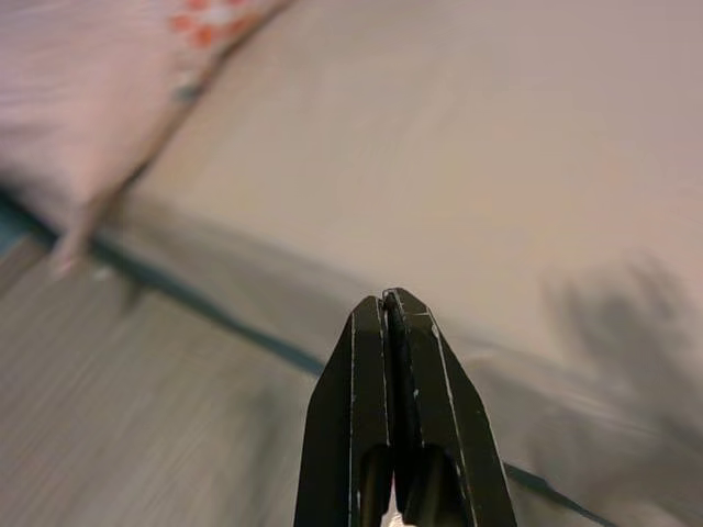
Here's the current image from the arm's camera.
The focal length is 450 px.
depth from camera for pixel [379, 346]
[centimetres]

8

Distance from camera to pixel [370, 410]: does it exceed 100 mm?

no

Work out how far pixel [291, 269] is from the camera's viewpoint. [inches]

18

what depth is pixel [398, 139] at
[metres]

0.53

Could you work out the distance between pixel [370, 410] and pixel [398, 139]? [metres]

0.49

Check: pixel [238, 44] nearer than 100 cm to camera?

yes

